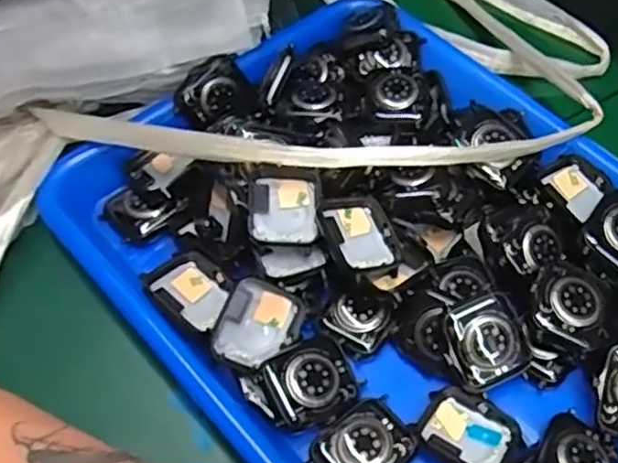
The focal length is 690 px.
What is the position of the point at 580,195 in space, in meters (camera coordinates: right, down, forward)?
(0.147, -0.020, 0.360)

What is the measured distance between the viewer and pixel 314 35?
43.8 centimetres

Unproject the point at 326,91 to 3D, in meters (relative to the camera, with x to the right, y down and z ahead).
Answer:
(0.011, -0.081, 0.400)

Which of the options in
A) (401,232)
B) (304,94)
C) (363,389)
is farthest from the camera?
(304,94)

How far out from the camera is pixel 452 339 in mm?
310

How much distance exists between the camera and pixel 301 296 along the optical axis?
339 millimetres

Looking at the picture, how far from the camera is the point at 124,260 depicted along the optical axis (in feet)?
1.242

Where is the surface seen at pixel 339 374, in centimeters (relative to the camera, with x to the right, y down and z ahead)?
(1.4, 6.8, 32.1)

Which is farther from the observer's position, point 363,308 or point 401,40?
point 401,40

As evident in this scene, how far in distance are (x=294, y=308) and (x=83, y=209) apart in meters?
0.138

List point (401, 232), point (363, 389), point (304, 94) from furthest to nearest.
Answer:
point (304, 94), point (401, 232), point (363, 389)

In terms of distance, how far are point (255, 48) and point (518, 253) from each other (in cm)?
20.4

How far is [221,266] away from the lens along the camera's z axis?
35.7 centimetres

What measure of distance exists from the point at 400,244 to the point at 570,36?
228 millimetres

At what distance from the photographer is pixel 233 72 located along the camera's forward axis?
0.410 metres

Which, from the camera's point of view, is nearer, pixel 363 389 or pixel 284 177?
pixel 363 389

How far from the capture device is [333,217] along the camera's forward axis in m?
0.346

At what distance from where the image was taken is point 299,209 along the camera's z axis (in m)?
0.357

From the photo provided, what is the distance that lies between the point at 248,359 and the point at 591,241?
0.585ft

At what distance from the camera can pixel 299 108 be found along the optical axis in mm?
391

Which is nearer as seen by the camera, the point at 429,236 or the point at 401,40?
the point at 429,236

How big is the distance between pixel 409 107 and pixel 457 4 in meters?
0.145

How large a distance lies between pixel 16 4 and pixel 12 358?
0.578 feet
